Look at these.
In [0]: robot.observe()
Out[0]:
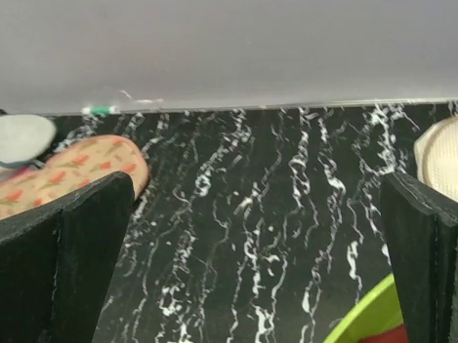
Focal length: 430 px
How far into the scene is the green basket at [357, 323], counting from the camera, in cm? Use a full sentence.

The estimated depth of the green basket at [357, 323] from the camera is 43.3 cm.

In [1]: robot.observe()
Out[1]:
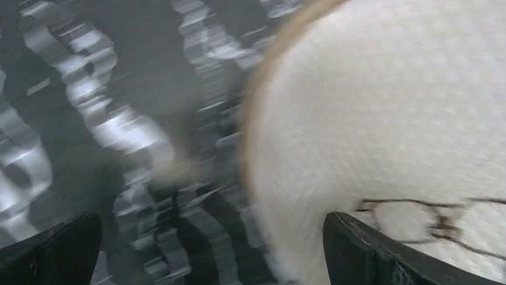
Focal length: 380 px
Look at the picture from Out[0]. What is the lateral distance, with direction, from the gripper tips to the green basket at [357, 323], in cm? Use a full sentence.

The off-center distance of the green basket at [357, 323] from the gripper centerline is 9.1 cm right.

